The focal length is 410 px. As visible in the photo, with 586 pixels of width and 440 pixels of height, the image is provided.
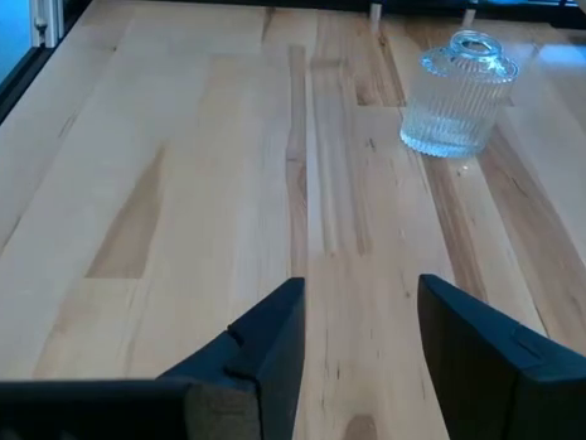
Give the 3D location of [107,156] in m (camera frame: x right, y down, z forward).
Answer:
(-0.131, -0.045, 0.300)

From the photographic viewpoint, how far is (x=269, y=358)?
0.064 m

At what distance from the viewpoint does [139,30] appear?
419 mm

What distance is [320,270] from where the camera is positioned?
9.50 inches

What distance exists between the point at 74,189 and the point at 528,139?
0.344 m

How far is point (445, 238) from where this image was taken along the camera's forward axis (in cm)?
25.7

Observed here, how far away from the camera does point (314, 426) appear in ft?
0.613

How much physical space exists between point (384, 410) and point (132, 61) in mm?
357

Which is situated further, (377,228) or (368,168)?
(368,168)

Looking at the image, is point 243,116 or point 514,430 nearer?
point 514,430

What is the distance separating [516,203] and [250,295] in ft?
0.641

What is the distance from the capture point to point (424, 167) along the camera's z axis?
30.0 centimetres

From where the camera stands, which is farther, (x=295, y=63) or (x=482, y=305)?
(x=295, y=63)

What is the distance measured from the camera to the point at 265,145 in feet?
1.023

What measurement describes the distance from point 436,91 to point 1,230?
290 mm

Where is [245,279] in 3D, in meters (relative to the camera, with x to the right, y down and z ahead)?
(-0.027, 0.034, 0.237)

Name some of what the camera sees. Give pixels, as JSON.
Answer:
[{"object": "clear vase", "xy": [456, 98]}]

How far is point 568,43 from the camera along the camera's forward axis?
43.1 centimetres
